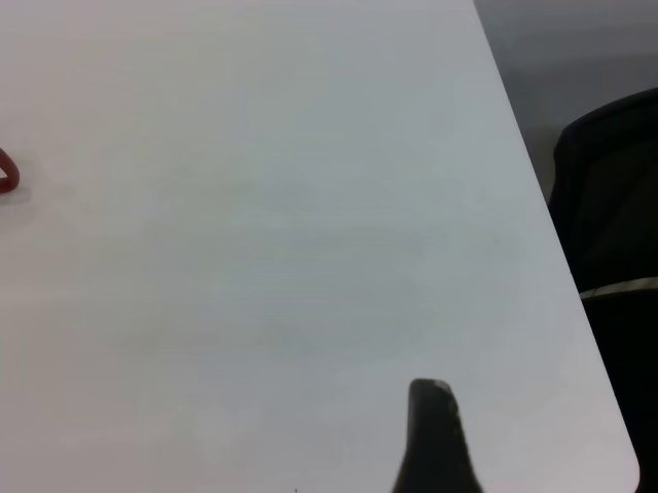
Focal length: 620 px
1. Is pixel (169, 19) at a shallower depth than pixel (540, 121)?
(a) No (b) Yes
(b) Yes
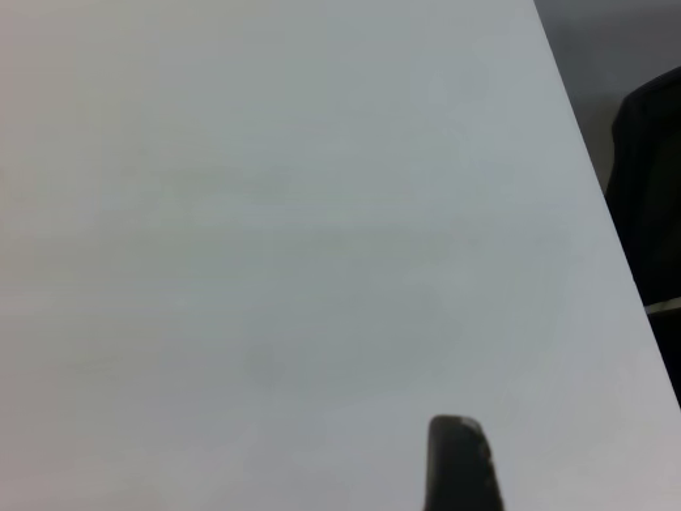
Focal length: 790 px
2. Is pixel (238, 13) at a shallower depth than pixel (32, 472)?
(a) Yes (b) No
(b) No
